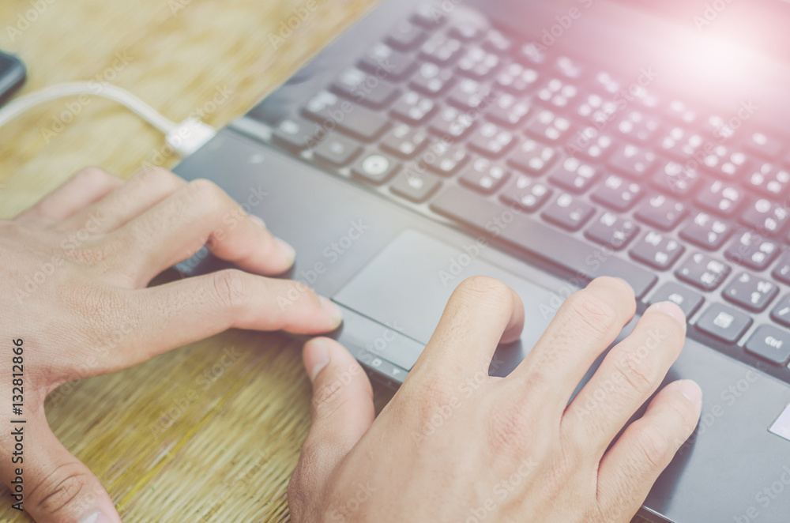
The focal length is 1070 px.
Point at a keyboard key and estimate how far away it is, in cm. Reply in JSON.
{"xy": [537, 238], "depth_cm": 41.3}
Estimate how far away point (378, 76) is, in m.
0.46
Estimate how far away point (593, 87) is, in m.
0.45
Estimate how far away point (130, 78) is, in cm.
53.1
